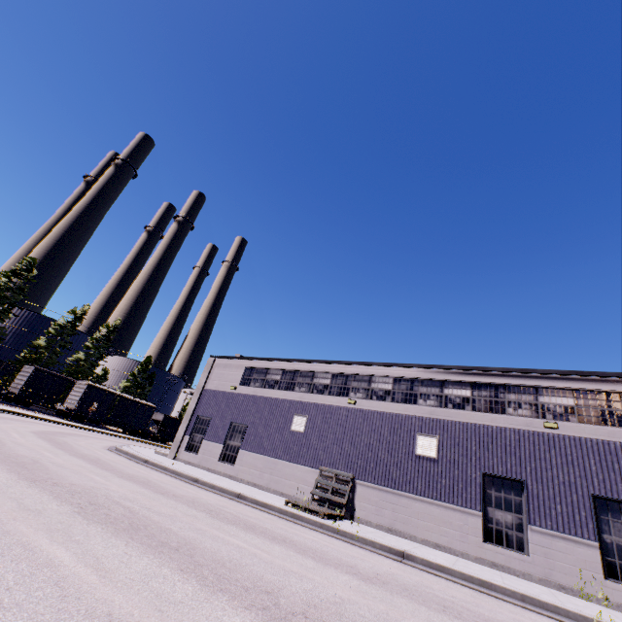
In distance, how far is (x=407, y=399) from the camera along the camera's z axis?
53.9 ft

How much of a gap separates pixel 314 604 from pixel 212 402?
19979 mm

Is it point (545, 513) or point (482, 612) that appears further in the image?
point (545, 513)

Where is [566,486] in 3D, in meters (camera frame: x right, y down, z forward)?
(9.66, 6.64, 11.77)

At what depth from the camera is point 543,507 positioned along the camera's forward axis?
11.8 metres

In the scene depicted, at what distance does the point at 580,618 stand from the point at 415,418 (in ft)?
27.2

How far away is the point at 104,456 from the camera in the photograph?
15.4m

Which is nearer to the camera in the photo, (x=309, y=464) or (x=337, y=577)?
(x=337, y=577)

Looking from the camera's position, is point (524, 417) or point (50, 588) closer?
point (50, 588)

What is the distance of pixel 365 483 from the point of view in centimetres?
1517

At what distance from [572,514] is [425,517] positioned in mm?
5263

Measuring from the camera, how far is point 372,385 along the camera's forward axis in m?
17.8

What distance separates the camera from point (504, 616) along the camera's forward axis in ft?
22.2

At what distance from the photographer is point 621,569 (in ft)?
33.6

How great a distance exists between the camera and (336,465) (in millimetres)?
16297

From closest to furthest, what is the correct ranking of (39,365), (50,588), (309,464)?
(50,588), (309,464), (39,365)

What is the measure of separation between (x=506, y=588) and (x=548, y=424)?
6806 millimetres

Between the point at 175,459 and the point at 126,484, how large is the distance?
44.6ft

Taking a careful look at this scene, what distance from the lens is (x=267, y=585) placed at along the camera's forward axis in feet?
15.8

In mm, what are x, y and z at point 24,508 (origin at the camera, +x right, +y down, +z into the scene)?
(-4785, 3306, 5199)

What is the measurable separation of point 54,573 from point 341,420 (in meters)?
15.1

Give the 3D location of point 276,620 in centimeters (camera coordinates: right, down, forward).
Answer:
(-42, 377, 379)

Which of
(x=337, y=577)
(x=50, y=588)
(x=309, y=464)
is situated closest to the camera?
(x=50, y=588)
